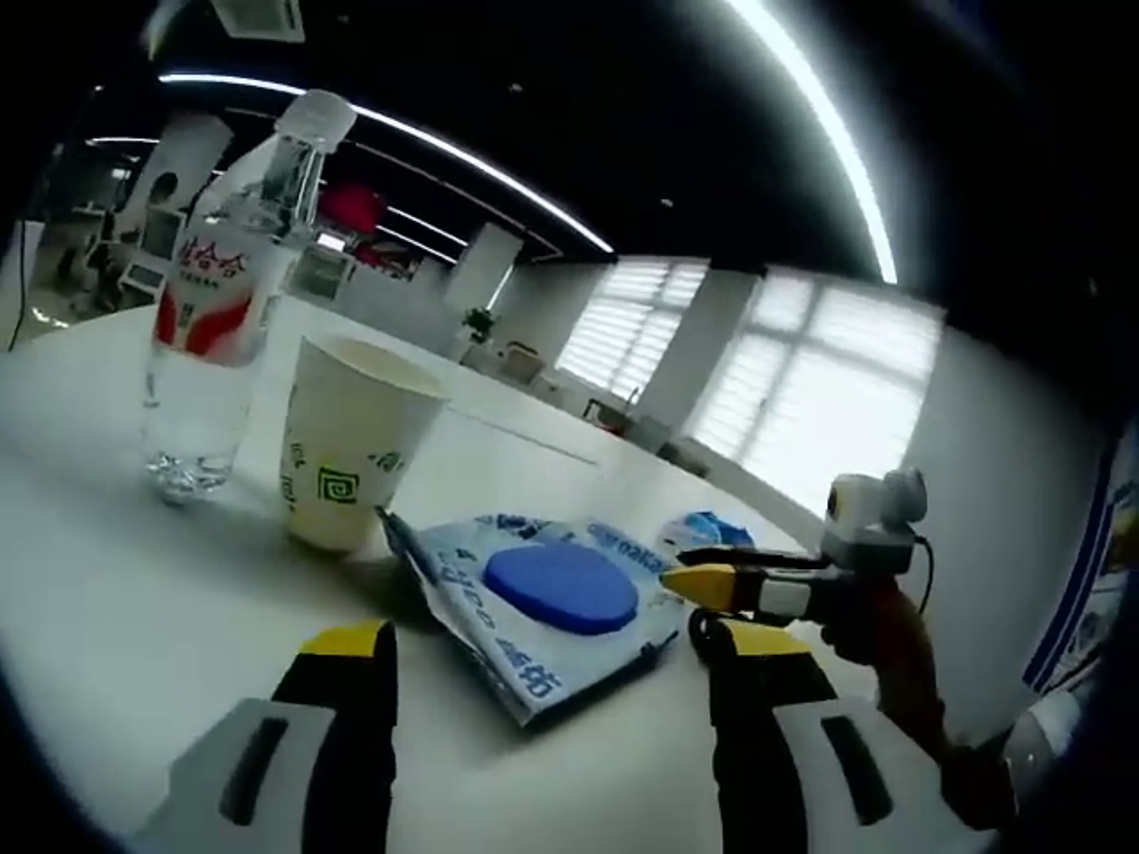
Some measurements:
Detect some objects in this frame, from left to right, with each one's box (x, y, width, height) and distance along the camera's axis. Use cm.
1. paper cup: [279, 336, 166, 217]; 11.8 cm
2. blue plastic wrapper: [402, 514, 283, 212]; 11.8 cm
3. green potted plant: [463, 308, 34, 35]; 359.9 cm
4. blue round lid: [484, 544, 155, 91]; 19.3 cm
5. blue plastic wrapper: [657, 511, 98, 48]; 38.0 cm

